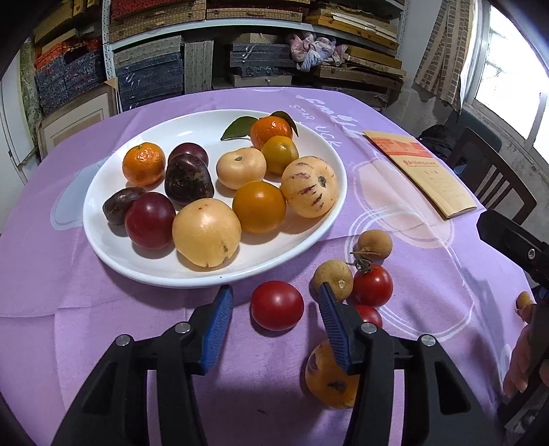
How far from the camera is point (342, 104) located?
1.491 ft

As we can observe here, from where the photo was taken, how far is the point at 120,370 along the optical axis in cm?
4.5

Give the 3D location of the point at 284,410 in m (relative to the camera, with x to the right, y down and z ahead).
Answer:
(0.005, 0.105, 0.093)

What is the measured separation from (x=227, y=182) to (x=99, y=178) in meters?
0.143

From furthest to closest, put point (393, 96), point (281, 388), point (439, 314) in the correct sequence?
1. point (393, 96)
2. point (439, 314)
3. point (281, 388)

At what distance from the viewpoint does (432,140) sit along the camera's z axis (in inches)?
32.86

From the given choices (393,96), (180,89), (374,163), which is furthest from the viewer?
(393,96)

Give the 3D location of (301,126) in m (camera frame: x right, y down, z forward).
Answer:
(0.031, -0.132, 0.234)

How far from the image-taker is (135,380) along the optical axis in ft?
0.156

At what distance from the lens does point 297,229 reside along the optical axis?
16.0cm

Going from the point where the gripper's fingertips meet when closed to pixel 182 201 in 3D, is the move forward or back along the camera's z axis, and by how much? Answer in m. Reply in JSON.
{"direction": "forward", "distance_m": 0.030}

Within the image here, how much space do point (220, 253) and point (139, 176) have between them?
126 millimetres

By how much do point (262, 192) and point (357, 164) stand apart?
181mm

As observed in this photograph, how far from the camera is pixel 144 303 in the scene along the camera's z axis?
0.126 metres

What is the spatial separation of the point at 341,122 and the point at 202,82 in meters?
1.020

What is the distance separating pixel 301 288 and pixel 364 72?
4.816ft

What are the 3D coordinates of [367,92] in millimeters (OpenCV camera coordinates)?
(627, -973, 1105)

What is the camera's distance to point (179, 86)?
0.881 meters

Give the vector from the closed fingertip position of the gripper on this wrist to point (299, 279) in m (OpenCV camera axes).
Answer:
(0.018, -0.002, 0.020)

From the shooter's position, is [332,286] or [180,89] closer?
[332,286]

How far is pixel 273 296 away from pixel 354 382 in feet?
0.212

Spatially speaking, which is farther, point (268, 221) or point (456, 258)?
point (456, 258)

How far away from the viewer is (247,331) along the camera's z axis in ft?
0.406

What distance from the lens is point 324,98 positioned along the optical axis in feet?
1.543

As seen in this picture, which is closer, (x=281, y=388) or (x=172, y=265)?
(x=281, y=388)

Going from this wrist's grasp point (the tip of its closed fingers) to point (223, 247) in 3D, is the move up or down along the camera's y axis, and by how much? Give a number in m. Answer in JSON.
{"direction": "up", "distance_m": 0.027}

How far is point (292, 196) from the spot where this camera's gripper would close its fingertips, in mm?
61
